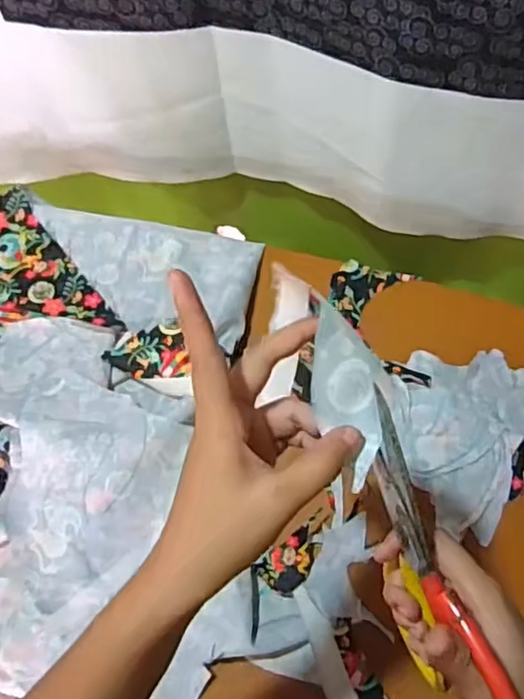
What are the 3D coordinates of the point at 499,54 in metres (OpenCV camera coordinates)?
(0.229, -0.282, 0.577)

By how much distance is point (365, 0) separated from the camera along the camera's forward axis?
58.1 centimetres

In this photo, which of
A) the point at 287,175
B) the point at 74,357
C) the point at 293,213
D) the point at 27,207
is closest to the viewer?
the point at 74,357

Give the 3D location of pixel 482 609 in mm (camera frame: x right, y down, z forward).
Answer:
(115, 135, 307)

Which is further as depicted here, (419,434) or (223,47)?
(223,47)

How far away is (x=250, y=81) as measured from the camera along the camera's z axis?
0.743 metres

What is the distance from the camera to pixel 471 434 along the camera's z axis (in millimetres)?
603

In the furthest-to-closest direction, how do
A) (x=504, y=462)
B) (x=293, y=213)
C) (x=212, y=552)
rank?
(x=293, y=213) > (x=504, y=462) > (x=212, y=552)

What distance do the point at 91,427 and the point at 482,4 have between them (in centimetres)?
52.8

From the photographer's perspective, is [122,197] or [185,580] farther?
[122,197]

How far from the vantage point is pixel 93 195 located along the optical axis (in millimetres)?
1018

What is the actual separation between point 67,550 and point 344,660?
0.265 m

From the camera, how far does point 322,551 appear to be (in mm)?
576

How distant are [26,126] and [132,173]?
144 mm

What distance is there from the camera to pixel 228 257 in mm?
711

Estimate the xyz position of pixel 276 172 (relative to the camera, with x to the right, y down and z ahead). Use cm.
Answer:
(2.5, -24.5, 87.0)

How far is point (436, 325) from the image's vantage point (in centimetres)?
68.1

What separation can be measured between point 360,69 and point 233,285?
0.266 metres

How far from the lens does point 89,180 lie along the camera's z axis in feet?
3.302

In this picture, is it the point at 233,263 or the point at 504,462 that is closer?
the point at 504,462

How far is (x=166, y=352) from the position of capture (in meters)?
0.620

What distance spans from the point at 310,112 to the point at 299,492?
0.584 m

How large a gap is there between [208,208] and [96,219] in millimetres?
297
